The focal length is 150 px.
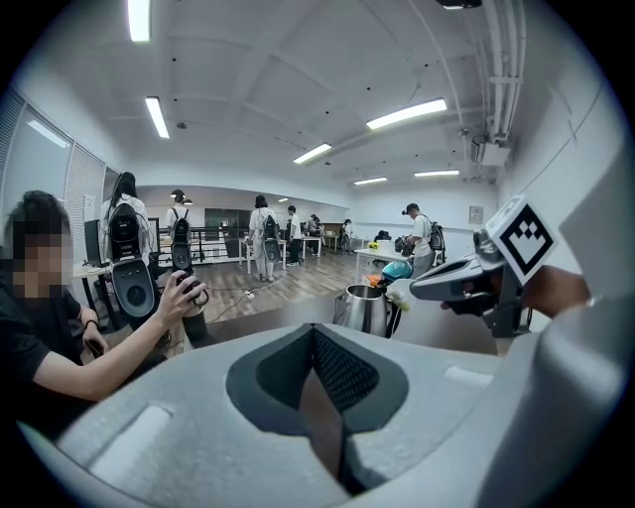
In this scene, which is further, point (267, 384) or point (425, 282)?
point (425, 282)

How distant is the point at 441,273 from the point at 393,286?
0.073 m

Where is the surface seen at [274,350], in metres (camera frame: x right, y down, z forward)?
(-0.023, 0.051, 0.070)

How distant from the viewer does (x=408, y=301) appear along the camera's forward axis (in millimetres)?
199

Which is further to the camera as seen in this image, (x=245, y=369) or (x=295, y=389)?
(x=295, y=389)

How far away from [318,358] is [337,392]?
28 millimetres

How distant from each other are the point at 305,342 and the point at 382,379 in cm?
6.0

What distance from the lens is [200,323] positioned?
0.347 metres

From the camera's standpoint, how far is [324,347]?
0.299 ft

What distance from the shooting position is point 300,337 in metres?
0.092

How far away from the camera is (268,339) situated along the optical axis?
0.270ft

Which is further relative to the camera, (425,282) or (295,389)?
(425,282)

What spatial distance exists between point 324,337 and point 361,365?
0.114 ft

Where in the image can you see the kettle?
[363, 309]

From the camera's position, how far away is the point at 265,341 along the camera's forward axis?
7.9 centimetres

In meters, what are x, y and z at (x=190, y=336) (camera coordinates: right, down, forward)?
(-0.365, 0.236, 0.324)

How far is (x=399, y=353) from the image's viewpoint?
0.061 metres

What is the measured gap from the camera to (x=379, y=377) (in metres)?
0.050
